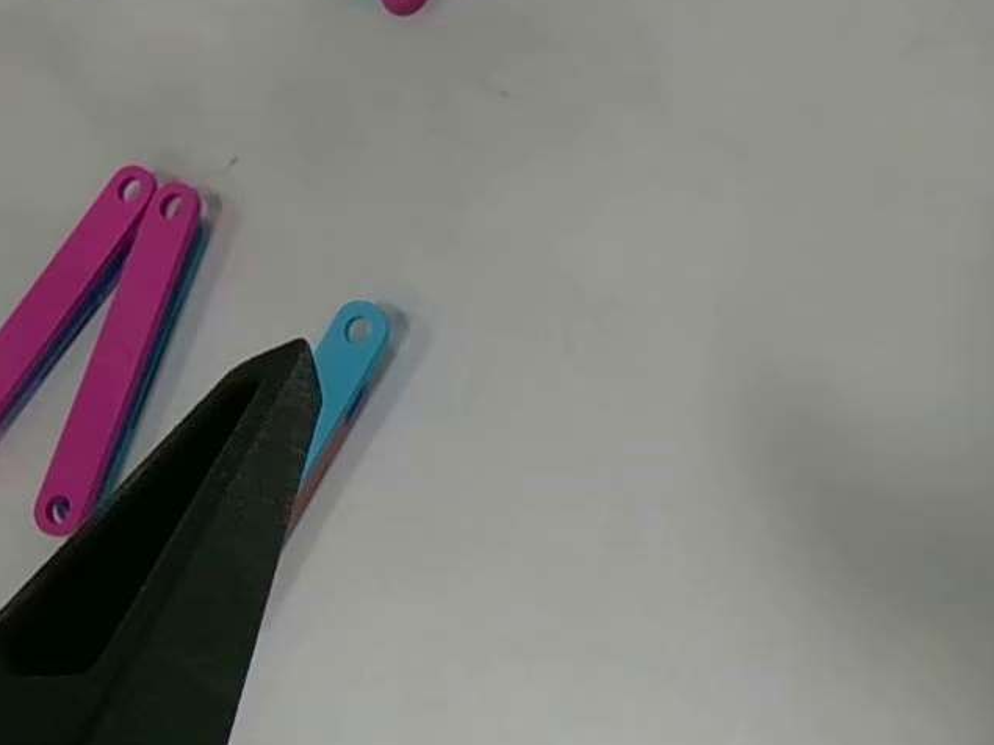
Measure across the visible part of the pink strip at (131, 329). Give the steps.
Actual span ≈ 13.0 cm
Edges: (56, 534), (185, 184)
Span in the image = √((185 - 56)² + (534 - 184)²) = 373 px
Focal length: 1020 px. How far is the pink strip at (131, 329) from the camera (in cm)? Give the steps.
Distance from the camera = focal length · actual span / span in the image = 1020 · 13.0 / 373 = 35.5 cm
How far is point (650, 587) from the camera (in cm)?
30.8
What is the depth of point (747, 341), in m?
0.321
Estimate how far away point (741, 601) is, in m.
0.302
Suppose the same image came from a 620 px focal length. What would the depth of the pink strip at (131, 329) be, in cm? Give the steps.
Distance from the camera = focal length · actual span / span in the image = 620 · 13.0 / 373 = 21.6 cm
